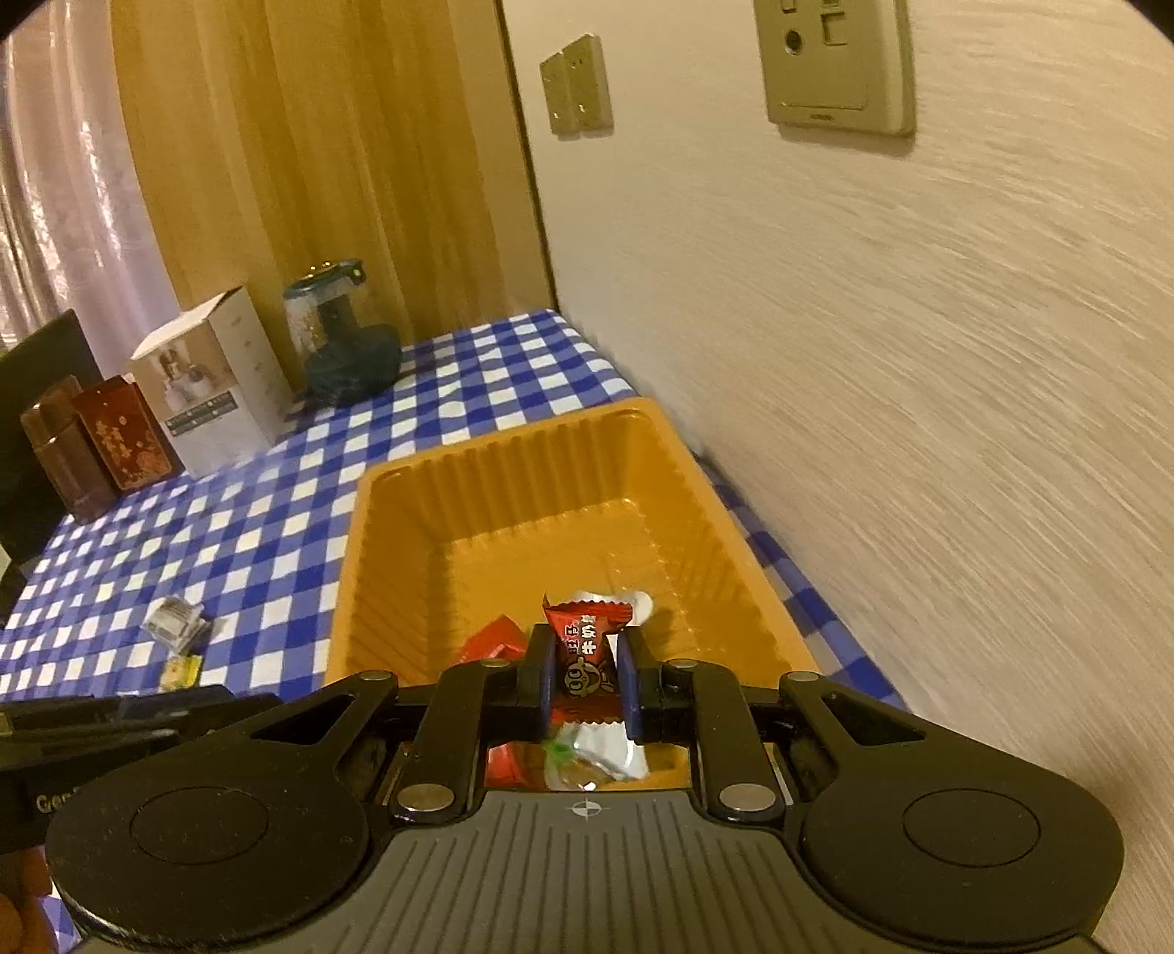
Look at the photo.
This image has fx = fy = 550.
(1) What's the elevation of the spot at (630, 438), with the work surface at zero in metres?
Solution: about 0.047 m
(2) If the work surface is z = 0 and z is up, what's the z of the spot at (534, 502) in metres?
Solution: about 0.016 m
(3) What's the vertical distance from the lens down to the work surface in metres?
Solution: about 0.264 m
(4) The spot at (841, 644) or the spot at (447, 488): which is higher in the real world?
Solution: the spot at (447, 488)
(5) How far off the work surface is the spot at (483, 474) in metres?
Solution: about 0.045 m
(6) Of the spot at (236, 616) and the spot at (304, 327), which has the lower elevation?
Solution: the spot at (236, 616)
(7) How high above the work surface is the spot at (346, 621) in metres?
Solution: about 0.068 m
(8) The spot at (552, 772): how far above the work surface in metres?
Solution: about 0.024 m
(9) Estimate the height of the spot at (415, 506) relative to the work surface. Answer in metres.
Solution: about 0.037 m
